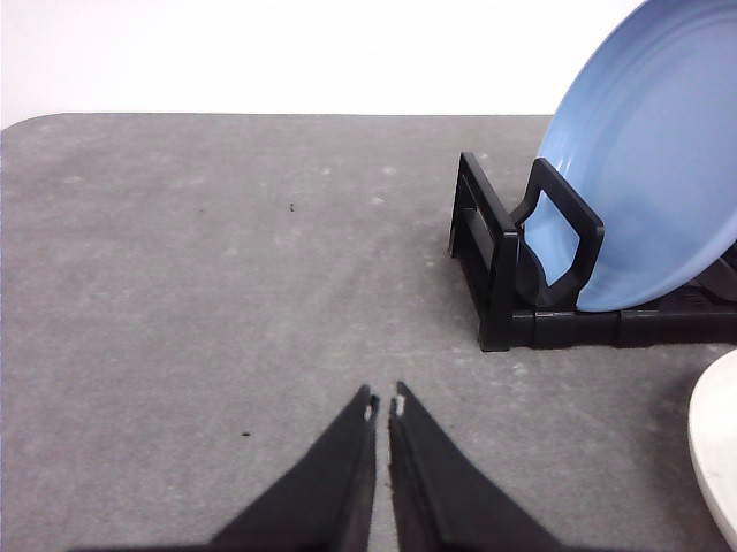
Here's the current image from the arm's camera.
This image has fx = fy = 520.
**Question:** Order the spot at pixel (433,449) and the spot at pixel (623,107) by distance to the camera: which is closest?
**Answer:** the spot at pixel (433,449)

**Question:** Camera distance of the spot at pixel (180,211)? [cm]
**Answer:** about 45.5 cm

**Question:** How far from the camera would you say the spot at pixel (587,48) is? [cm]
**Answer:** about 67.7 cm

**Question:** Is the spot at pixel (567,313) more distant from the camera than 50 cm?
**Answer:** no

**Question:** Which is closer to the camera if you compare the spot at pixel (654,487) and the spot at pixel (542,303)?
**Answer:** the spot at pixel (654,487)

